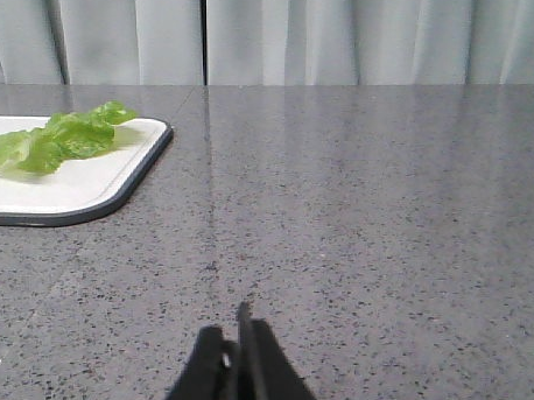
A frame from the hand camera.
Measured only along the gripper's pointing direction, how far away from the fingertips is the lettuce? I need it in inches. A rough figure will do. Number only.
15
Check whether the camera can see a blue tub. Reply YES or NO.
NO
